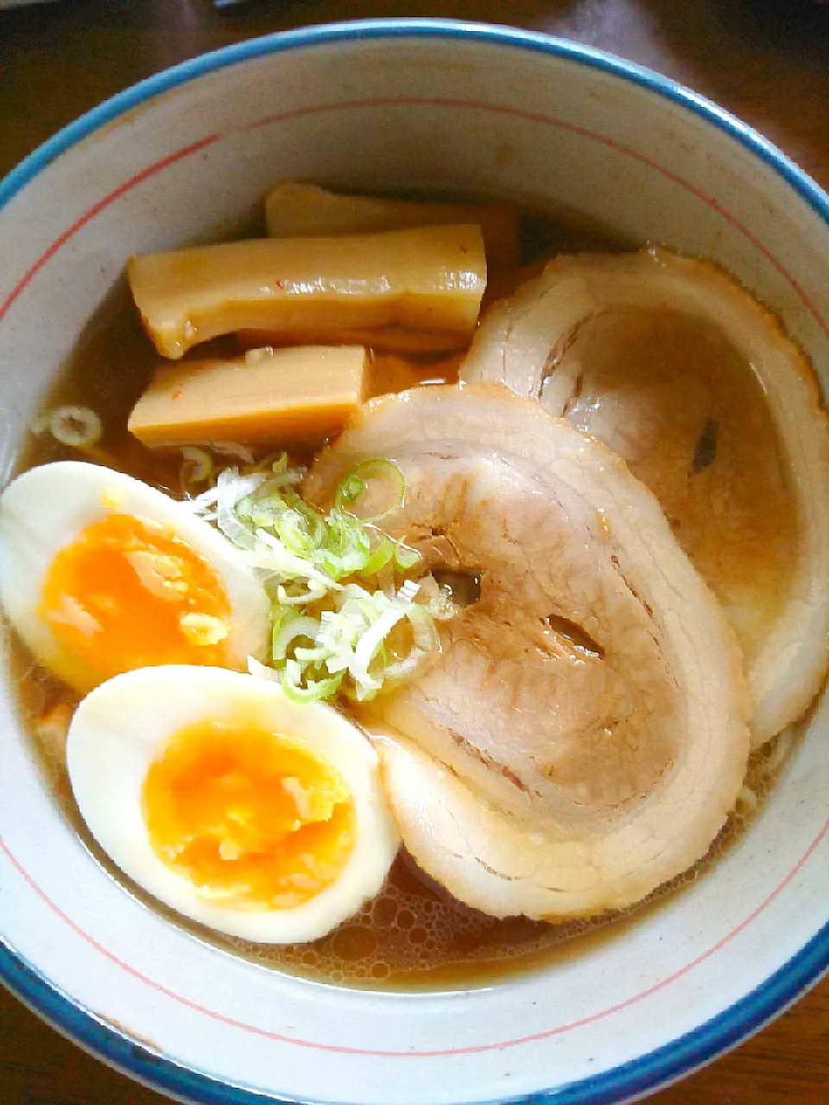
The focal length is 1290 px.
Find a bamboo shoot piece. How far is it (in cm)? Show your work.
Position in the image: (313, 288)
Edge pixels: (134, 295), (485, 279)
Span in pixels = √((485 − 134)² + (295 − 279)²) = 351 px
Actual span ≈ 6.0 cm
Depth = focal length × actual span ÷ span in pixels = 1290 × 6.0 ÷ 351 = 22.1 cm
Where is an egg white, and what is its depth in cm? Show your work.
Position in the image: (219, 698)
Edge pixels: (76, 711), (385, 877)
Span in pixels = √((385 − 76)² + (877 − 711)²) = 351 px
Actual span ≈ 5.7 cm
Depth = focal length × actual span ÷ span in pixels = 1290 × 5.7 ÷ 351 = 20.9 cm
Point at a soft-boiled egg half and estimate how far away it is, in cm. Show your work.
Position in the image: (232, 801)
Edge pixels: (76, 715), (382, 884)
Span in pixels = √((382 − 76)² + (884 − 715)²) = 350 px
Actual span ≈ 5.6 cm
Depth = focal length × actual span ÷ span in pixels = 1290 × 5.6 ÷ 350 = 20.6 cm
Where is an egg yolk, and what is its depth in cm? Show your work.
Position in the image: (249, 815)
Edge pixels: (147, 773), (348, 856)
Span in pixels = √((348 − 147)² + (856 − 773)²) = 217 px
Actual span ≈ 3.5 cm
Depth = focal length × actual span ÷ span in pixels = 1290 × 3.5 ÷ 217 = 20.8 cm
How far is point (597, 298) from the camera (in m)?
0.226
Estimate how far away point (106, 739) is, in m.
0.208
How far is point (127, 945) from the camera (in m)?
0.205
